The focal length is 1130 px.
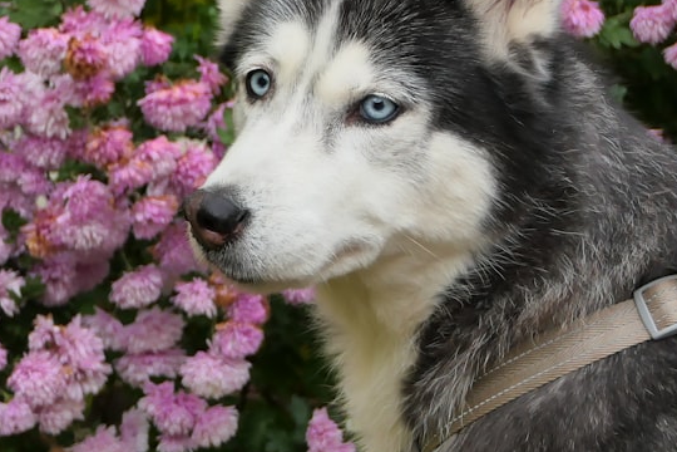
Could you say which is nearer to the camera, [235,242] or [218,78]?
[235,242]

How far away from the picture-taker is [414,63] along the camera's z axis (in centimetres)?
241

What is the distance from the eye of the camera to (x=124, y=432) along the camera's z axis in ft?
11.4

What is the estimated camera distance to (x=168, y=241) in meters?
3.30

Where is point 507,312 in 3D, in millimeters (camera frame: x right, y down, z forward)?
(352, 179, 2359)

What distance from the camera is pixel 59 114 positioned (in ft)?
10.3

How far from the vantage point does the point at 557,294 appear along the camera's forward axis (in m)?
2.33

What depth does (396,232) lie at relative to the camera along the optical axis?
2340mm

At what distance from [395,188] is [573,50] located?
60cm

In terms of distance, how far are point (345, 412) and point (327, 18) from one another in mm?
943

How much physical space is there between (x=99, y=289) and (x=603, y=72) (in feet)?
5.50

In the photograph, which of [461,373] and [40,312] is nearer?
[461,373]

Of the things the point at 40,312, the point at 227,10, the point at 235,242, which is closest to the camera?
the point at 235,242

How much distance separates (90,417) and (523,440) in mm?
1966

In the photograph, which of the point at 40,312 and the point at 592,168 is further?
the point at 40,312

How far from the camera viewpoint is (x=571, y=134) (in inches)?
94.9

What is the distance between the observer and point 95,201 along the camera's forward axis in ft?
10.3

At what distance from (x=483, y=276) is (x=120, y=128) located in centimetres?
123

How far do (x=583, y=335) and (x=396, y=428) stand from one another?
514 millimetres

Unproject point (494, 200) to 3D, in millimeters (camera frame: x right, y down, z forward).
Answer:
(326, -54, 2356)

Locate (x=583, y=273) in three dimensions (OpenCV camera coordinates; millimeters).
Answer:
(504, 97, 2316)

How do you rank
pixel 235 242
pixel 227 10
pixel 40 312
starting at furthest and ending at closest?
pixel 40 312
pixel 227 10
pixel 235 242

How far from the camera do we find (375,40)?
8.05 feet
